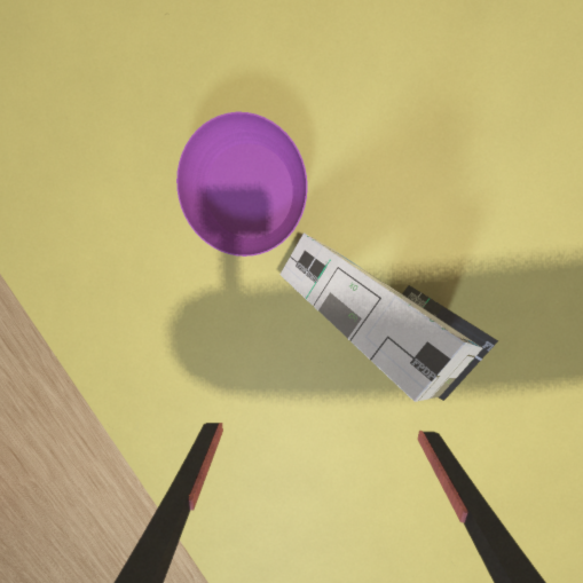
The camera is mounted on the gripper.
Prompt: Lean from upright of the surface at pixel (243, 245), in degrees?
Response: 31

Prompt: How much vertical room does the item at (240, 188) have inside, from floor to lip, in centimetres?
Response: 2.6

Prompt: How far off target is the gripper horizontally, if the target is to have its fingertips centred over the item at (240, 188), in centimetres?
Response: 13.1

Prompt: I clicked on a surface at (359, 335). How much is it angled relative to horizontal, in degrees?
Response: 45

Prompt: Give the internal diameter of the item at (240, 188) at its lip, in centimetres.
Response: 10.6

